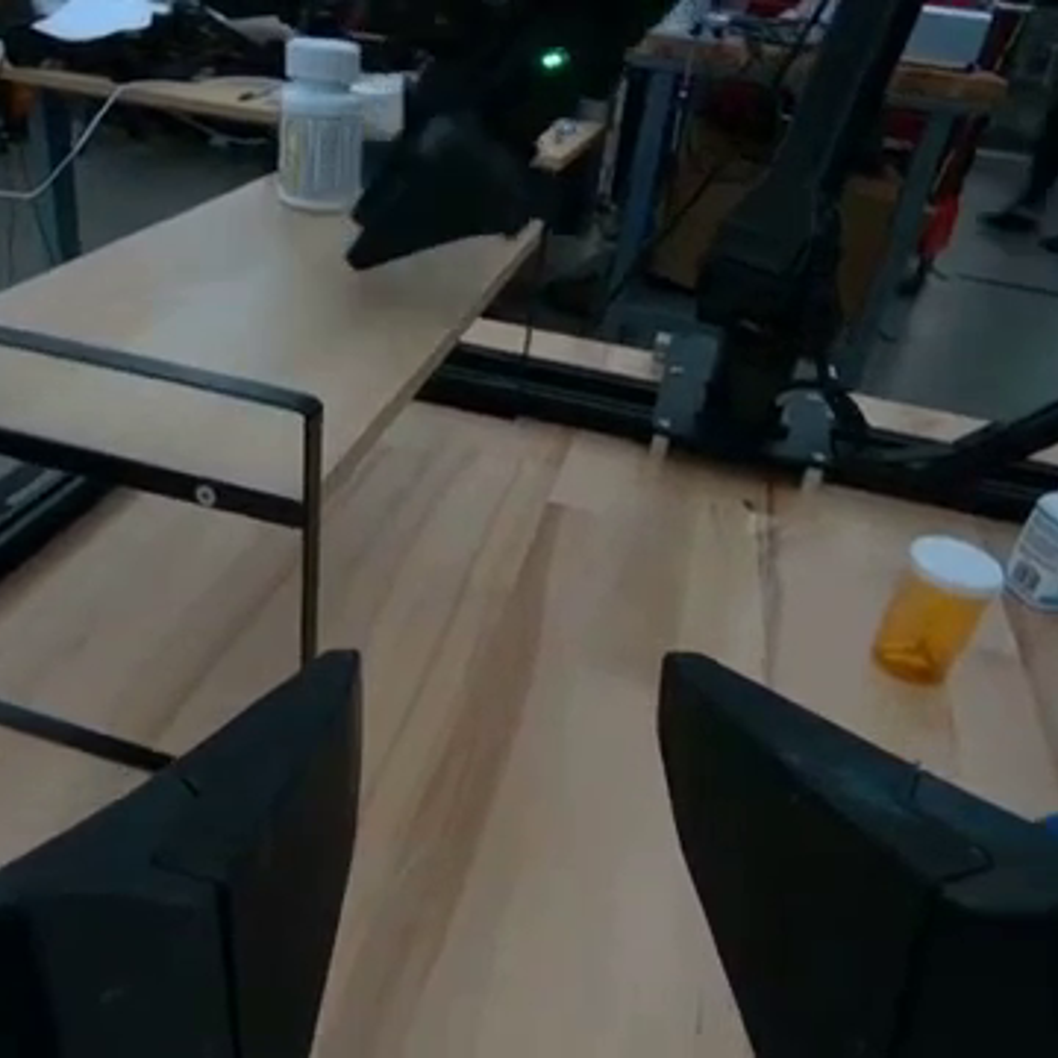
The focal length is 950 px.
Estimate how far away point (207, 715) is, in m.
0.422
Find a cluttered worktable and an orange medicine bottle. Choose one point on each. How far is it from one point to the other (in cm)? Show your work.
Cluttered worktable: pixel (542, 553), depth ≈ 56.3 cm
Orange medicine bottle: pixel (947, 589), depth ≈ 45.9 cm
Gap across the image ≈ 18.7 cm
Depth gap = 56.3 - 45.9 = 10.4 cm
Straight-line distance = √(gap across the image² + depth gap²) = √(18.7² + 10.4²) = 21.4 cm
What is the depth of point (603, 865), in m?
0.375
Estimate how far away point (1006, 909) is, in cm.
5.5
